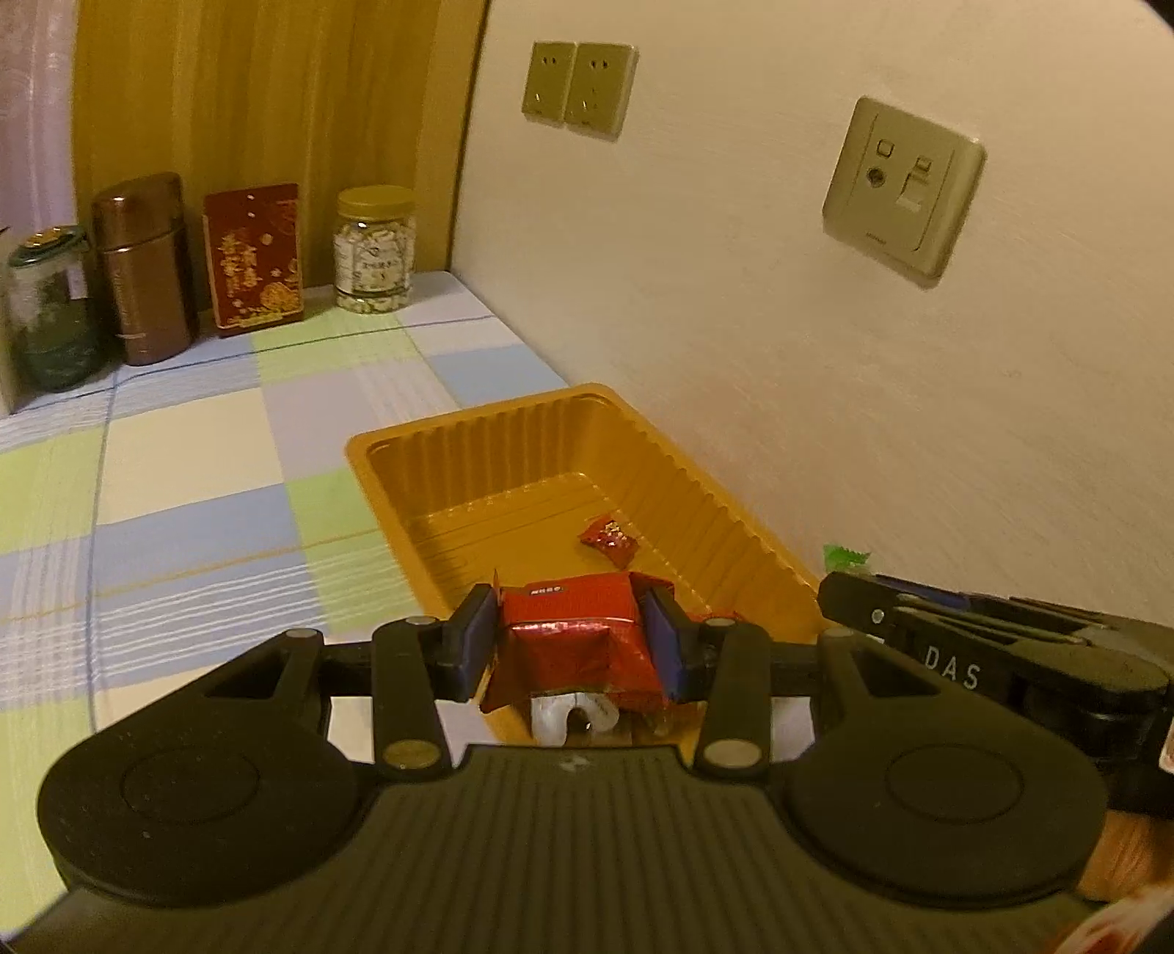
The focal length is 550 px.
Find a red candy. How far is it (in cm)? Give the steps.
Location: (607, 536)
Opposite edges: (589, 525), (634, 556)
Apparent span = sqrt((634 - 589)**2 + (556 - 525)**2) = 55 px
Real span ~ 3.8 cm
Depth = focal length * real span / apparent span = 550 * 3.8 / 55 = 38.0 cm
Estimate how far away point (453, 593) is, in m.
0.336
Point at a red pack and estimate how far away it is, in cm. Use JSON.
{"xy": [580, 632], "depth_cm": 13.5}
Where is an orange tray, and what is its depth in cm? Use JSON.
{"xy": [470, 441], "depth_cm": 37.8}
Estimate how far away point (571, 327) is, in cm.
53.6
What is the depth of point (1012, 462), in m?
0.225
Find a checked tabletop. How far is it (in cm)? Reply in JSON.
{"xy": [184, 456], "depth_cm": 37.9}
